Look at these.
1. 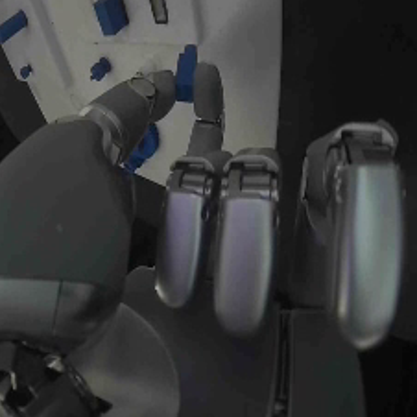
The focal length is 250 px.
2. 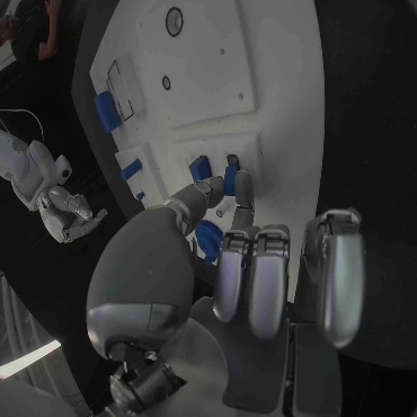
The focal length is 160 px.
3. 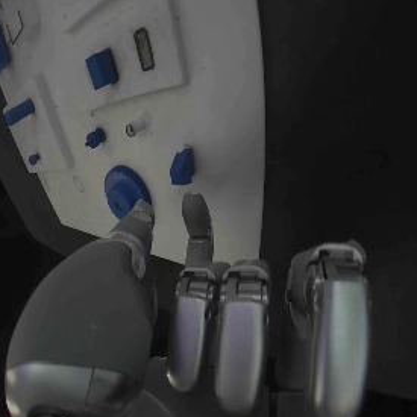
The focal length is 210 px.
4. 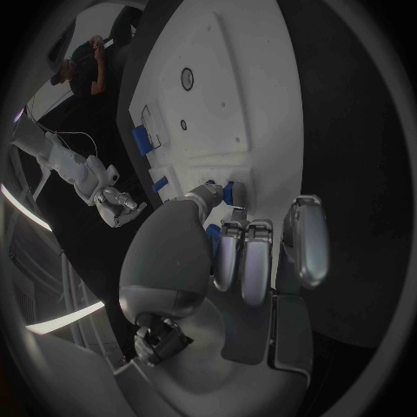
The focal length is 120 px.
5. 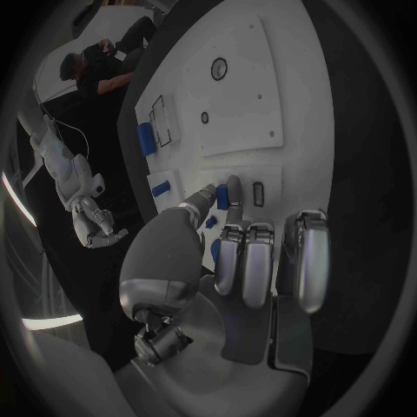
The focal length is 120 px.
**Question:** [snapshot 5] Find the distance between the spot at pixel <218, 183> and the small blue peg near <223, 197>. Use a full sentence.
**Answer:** Taking depth into account, the spot at pixel <218, 183> and the small blue peg near <223, 197> are 25 millimeters apart.

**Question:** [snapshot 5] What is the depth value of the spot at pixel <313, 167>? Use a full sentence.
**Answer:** The spot at pixel <313, 167> is at a depth of 83 millimeters.

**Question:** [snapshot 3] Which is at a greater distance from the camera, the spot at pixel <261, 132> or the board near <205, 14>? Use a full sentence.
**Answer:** Of the spot at pixel <261, 132> and the board near <205, 14>, the one with the larger depth is the spot at pixel <261, 132>.

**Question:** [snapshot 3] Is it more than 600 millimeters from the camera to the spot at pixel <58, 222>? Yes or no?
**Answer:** No

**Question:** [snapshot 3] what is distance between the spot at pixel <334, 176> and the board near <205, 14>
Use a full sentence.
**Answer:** The 3D distance between the spot at pixel <334, 176> and the board near <205, 14> comes to 117 millimeters.

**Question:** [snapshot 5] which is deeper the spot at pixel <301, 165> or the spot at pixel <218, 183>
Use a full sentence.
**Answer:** Between the spot at pixel <301, 165> and the spot at pixel <218, 183>, the greater distance from the camera belongs to the spot at pixel <218, 183>.

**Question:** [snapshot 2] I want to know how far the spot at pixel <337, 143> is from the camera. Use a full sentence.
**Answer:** Measured from the camera, the spot at pixel <337, 143> is 84 millimeters away.

